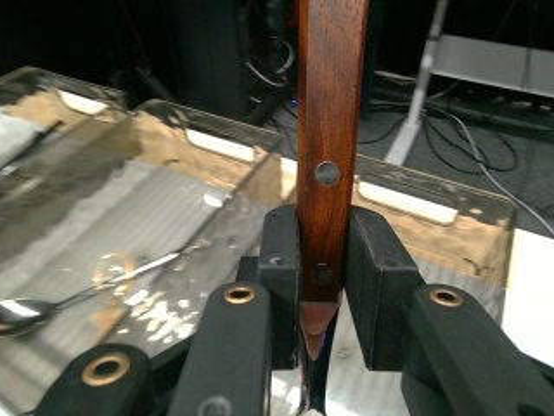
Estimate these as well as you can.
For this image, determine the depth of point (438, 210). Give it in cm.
Point (438, 210) sits about 30.6cm away.
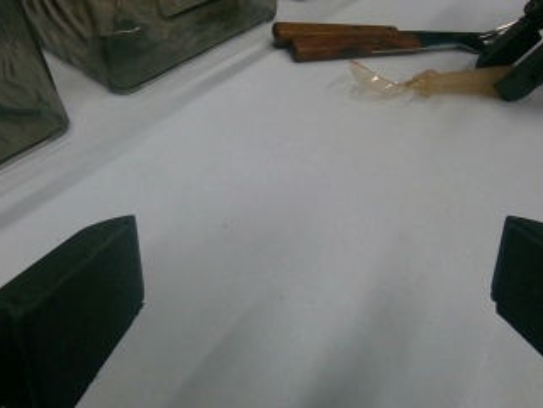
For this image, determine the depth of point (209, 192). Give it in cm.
Point (209, 192) sits about 17.1cm away.
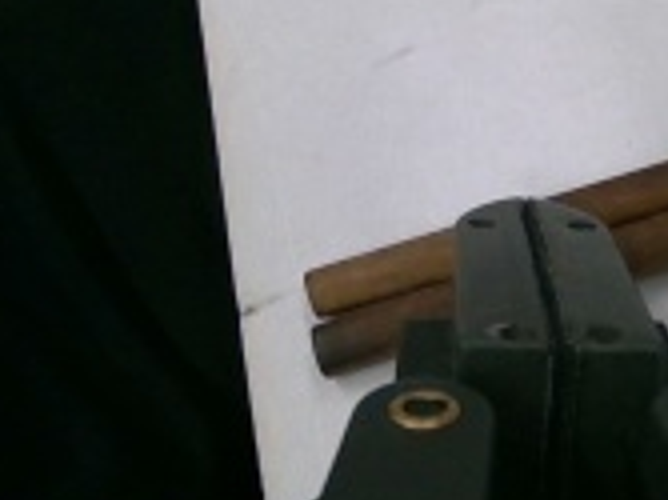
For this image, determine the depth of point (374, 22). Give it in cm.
Point (374, 22) sits about 13.6cm away.
